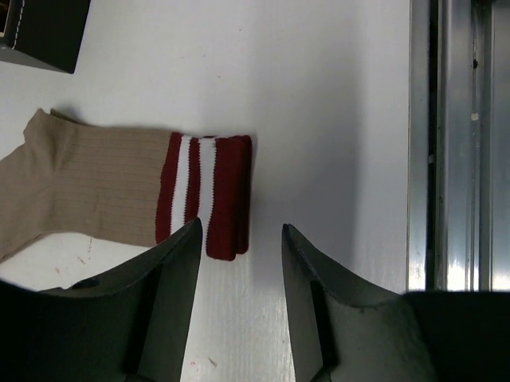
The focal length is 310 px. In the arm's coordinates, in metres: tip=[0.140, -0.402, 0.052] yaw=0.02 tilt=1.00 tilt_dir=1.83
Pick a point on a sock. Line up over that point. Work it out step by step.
Sock: pixel (121, 185)
Where the gripper would land: (266, 227)
Error right in the picture ≈ -0.102 m
Error up in the picture ≈ 0.027 m
Picture right, in the arm's axes = (cos(yaw), sin(yaw)) = (cos(0.02), sin(0.02)) = (1.000, 0.020)
Picture up, in the arm's axes = (-sin(yaw), cos(yaw)) = (-0.020, 1.000)
Move = error right × picture right + error up × picture up = -0.102 × (1.000, 0.020) + 0.027 × (-0.020, 1.000) = (-0.103, 0.025) m
Goal = tip + move = (0.140, -0.402) + (-0.103, 0.025) = (0.037, -0.377) m
Length of the move = √((-0.103)² + 0.025²) = 0.106 m
Lined up before moving (within 0.02 m)? 0.106 ≥ 0.02, so no
